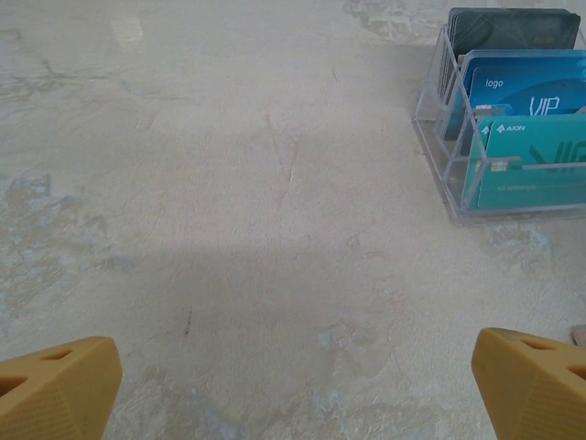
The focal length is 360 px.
**Suppose the robot wants the teal-green plastic card at pixel (x=541, y=164) to leave its view as fast as possible. Should it rotate the camera left or right?**
left

**During a left-to-right gripper sweep in the camera's view, is the charcoal plastic card at pixel (x=514, y=27) reached after or before the gripper's present spot?**
after

**As a diptych made by cutting this image in two, which panel shows the teal-green plastic card at pixel (x=541, y=164), right or left?**
right

**Where would you grab the charcoal plastic card at pixel (x=514, y=27), its right or left side, to pull it out toward the nearest side edge of the image?**
right

